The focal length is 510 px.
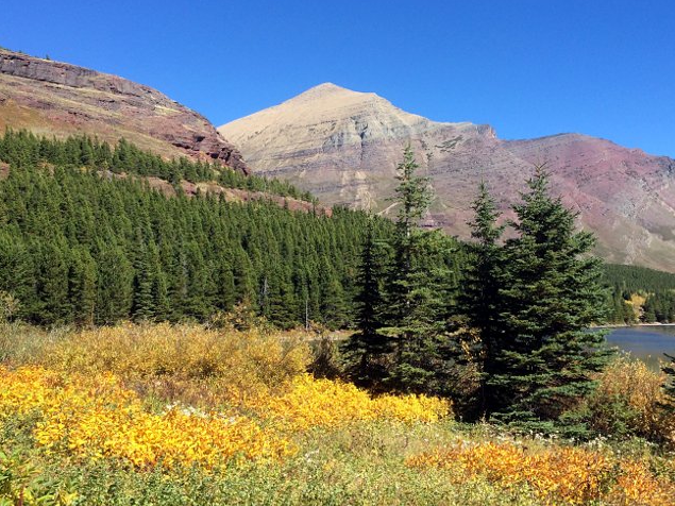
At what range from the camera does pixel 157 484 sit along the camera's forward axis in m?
5.72

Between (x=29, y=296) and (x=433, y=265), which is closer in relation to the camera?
(x=433, y=265)

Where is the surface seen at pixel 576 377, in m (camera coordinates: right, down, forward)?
(8.40, 4.41, 18.04)

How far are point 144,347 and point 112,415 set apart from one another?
305 inches

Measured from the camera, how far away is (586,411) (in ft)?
59.6

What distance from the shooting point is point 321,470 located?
7.52 metres

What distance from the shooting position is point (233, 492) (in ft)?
18.4

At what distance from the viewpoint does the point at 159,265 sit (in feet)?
216

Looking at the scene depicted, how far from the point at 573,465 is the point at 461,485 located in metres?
3.10

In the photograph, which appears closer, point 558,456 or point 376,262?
point 558,456

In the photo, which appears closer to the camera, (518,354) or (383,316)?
(518,354)

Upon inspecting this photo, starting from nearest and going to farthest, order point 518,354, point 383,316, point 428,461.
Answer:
point 428,461
point 518,354
point 383,316

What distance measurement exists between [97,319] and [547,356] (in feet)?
173

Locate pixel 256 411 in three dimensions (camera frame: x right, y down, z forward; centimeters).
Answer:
(-217, 427, 1340)

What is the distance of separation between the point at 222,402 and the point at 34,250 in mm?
53005

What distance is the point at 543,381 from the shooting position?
17.3 meters

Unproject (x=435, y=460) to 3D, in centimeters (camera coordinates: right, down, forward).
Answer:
(187, 398, 967)

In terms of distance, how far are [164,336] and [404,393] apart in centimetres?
924

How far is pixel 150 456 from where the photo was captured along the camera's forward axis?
7164 mm

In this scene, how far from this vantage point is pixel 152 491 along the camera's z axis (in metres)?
5.35

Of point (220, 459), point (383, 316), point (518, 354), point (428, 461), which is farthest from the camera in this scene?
point (383, 316)

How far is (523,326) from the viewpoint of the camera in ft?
59.1

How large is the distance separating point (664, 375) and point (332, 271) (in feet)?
192
